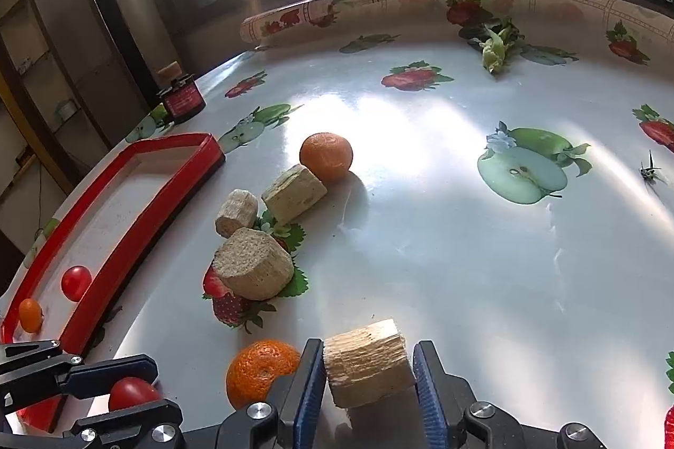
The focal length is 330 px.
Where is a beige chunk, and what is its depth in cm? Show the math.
Position in the image: (366, 362)
Edge pixels: (328, 377), (406, 352)
Apparent span = sqrt((406 - 328)^2 + (377 - 352)^2) = 82 px
Physical span: about 2.9 cm
Distance from the camera = focal length * physical span / apparent span = 330 * 2.9 / 82 = 11.7 cm
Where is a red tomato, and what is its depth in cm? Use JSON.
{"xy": [131, 391], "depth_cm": 11.8}
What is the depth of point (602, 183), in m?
0.17
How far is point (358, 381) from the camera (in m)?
0.11
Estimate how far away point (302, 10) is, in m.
0.42
